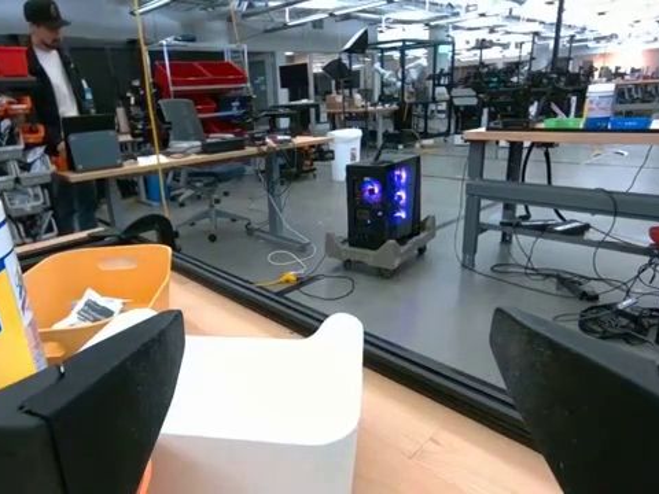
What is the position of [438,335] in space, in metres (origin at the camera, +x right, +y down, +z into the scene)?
(0.492, 0.405, 2.077)

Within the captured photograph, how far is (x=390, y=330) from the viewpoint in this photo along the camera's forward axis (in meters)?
2.124

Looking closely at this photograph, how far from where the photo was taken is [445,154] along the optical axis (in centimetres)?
498.7

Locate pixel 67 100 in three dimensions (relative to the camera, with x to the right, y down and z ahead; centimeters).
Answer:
(-146.4, -81.9, 236.0)

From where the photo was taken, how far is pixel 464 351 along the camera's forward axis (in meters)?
1.943

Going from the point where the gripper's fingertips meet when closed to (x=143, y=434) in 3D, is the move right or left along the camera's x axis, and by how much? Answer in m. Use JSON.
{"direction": "left", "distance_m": 0.037}

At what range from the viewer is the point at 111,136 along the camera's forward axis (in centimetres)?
224.9

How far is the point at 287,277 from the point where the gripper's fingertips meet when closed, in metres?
2.632

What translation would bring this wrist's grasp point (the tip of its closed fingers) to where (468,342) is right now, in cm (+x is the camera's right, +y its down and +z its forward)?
(60.7, 40.2, 190.3)

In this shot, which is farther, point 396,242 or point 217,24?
point 217,24

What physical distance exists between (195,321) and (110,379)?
1.575 ft

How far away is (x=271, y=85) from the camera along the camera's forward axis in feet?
15.092

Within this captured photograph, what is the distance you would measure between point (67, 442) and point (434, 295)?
97.96 inches

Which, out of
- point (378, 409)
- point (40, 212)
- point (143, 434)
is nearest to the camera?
point (143, 434)

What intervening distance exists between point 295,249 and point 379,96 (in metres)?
2.450

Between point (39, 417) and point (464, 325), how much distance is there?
2231 mm

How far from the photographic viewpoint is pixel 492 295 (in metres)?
2.441

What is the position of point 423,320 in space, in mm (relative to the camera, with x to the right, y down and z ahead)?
(450, 357, 2204)

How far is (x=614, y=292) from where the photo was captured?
7.879ft

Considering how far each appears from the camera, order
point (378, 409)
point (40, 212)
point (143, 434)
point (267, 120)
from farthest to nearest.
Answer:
1. point (267, 120)
2. point (40, 212)
3. point (378, 409)
4. point (143, 434)

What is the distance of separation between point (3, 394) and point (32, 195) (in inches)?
107.23

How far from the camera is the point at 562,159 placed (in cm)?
370.6

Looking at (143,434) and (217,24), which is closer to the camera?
(143,434)

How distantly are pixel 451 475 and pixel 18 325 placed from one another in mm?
277

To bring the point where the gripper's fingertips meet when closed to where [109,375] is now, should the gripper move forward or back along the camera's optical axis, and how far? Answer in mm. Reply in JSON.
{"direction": "back", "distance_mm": 40}

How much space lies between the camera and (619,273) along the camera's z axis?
2614 millimetres

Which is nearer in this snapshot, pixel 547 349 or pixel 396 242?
pixel 547 349
